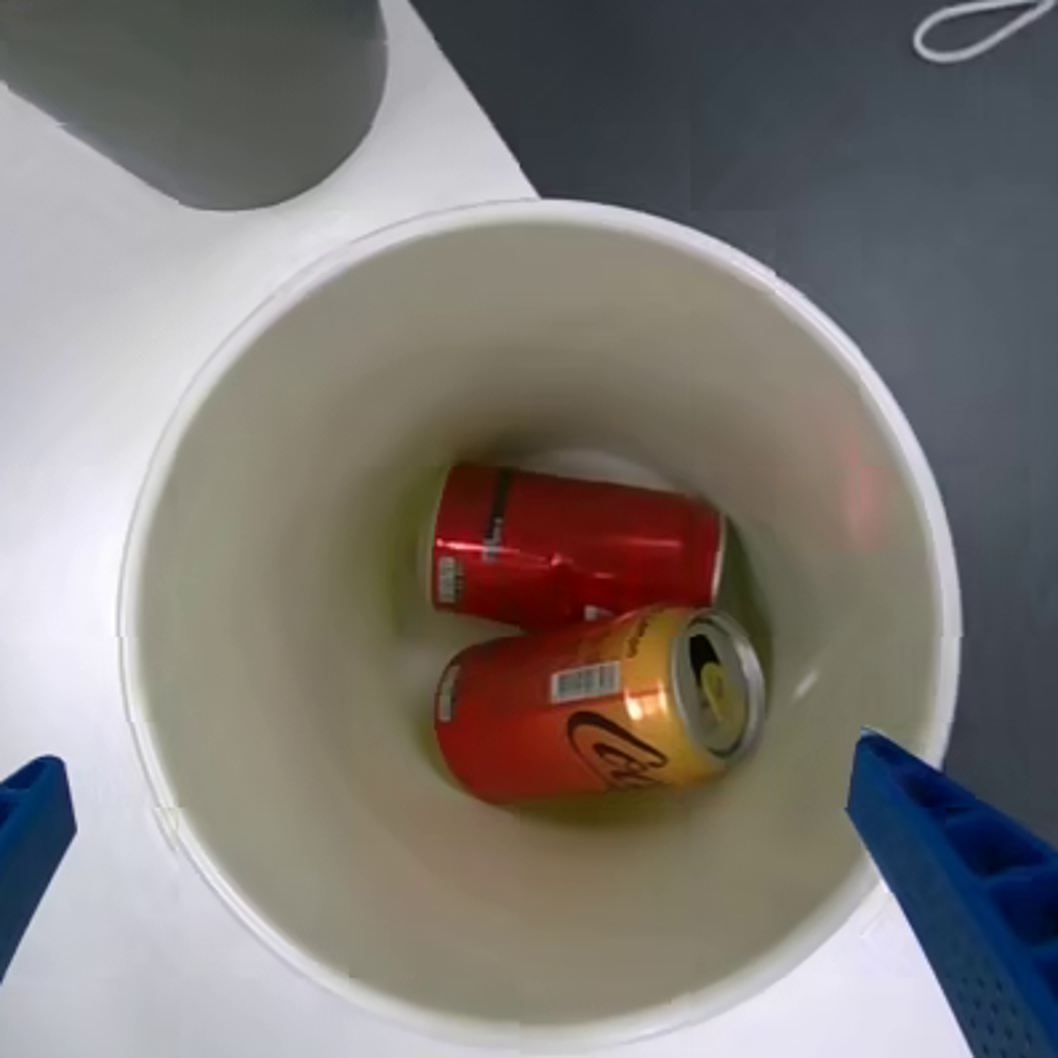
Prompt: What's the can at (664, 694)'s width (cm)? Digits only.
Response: 5.9

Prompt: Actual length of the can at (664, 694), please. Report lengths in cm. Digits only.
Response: 13.2

